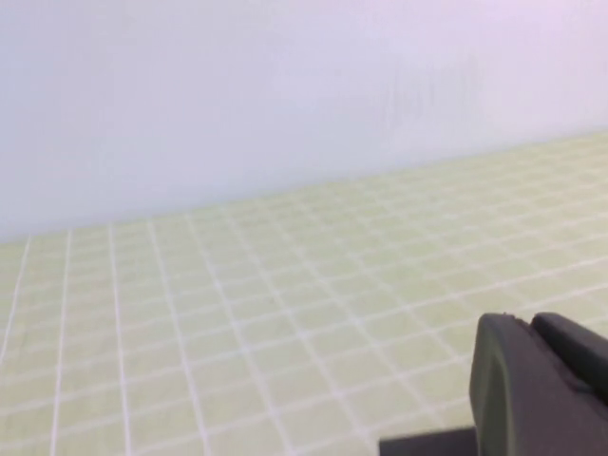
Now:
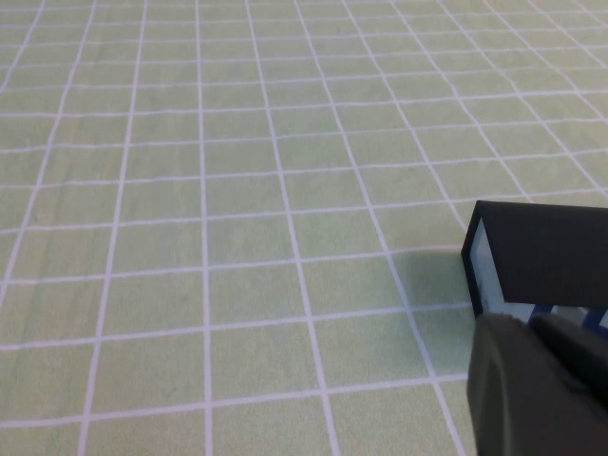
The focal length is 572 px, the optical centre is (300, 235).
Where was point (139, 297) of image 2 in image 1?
out of view
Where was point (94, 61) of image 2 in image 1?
[18, 352]
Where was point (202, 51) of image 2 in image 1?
[121, 320]
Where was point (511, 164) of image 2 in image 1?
[409, 383]
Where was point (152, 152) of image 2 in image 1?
[77, 443]
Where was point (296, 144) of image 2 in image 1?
[215, 403]
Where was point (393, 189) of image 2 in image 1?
[309, 432]
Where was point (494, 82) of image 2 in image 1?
[383, 299]
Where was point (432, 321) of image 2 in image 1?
out of view
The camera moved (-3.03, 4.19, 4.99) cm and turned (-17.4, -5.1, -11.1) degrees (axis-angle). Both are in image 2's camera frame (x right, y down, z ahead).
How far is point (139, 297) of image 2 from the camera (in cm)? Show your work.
In image 1: out of view, so can't triangulate
Depth by eye ≈ 28.1 cm
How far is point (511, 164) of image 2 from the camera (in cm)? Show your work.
In image 1: (409, 383)
Lens distortion: small
Without the rotation = (409, 383) rotated by (17.4, 5.1, 11.1) degrees = (444, 231)
Parallax in x = 444 − 511 = -67 px
Pixels from centre = 444 − 300 = 144 px
Depth = (focal length × move right − pixels from centre × move ahead) ÷ parallax = (572 × (-3.03) − 144 × 4.99) ÷ (-67) = (-1733.16 − 718.56) ÷ (-67) = -2451.72 ÷ (-67) = 36.6 cm
